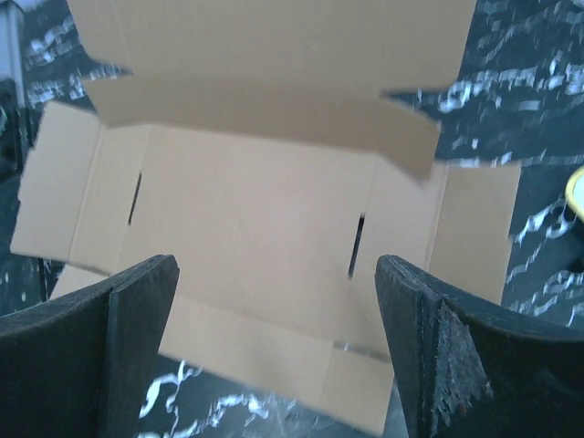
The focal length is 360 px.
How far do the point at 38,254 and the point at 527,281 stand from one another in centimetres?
50.0

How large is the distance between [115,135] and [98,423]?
0.39 m

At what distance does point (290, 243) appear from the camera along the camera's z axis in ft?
1.16

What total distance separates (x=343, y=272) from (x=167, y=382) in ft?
0.67

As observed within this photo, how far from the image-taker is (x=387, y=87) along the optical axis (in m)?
0.29

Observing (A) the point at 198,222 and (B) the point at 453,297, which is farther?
(A) the point at 198,222

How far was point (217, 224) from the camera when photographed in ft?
1.23

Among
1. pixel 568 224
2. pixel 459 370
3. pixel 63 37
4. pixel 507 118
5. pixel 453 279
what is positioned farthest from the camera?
pixel 63 37

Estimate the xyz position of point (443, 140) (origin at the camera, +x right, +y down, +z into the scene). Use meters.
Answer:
(0.161, -0.088, 0.380)

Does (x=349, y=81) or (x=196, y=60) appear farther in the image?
(x=196, y=60)

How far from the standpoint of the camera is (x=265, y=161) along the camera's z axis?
1.232 feet

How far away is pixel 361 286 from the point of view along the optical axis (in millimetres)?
330

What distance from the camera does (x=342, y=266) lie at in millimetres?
336

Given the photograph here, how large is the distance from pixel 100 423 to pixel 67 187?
1.282 ft

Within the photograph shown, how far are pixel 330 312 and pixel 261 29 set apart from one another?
255mm

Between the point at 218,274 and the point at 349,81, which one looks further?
the point at 218,274

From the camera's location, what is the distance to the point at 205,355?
351 millimetres

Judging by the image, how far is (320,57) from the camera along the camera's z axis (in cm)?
28.9

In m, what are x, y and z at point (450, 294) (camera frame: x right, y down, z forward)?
(0.042, 0.019, 0.095)

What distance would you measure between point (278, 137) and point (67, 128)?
0.25 meters

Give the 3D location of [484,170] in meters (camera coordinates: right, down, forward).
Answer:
(0.160, -0.043, 0.296)

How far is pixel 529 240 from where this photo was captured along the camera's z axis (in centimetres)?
32.7

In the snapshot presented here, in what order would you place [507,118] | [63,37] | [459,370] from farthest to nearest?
[63,37], [507,118], [459,370]
